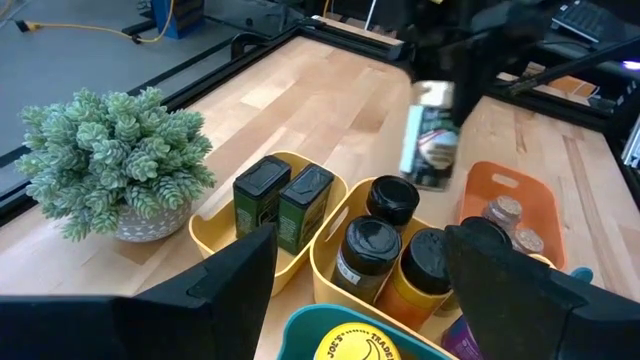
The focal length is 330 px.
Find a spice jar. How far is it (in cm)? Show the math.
Location: (372, 244)
Edge pixels: (342, 242), (389, 269)
Size in pixels = sqrt((389 - 342)**2 + (269 - 242)**2) = 54 px
Physical size ~ 4.1 cm
Depth = focal length * physical size / size in pixels = 330 * 4.1 / 54 = 25.1 cm
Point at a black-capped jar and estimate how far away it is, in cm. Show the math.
Location: (394, 196)
Edge pixels: (371, 186), (413, 213)
Size in pixels = sqrt((413 - 371)**2 + (213 - 186)**2) = 50 px
Physical size ~ 4.3 cm
Depth = focal length * physical size / size in pixels = 330 * 4.3 / 50 = 28.4 cm
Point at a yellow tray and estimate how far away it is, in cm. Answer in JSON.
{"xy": [212, 231], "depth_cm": 32.4}
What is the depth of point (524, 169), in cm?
53.9
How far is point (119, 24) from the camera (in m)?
2.627
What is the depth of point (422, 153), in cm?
34.2
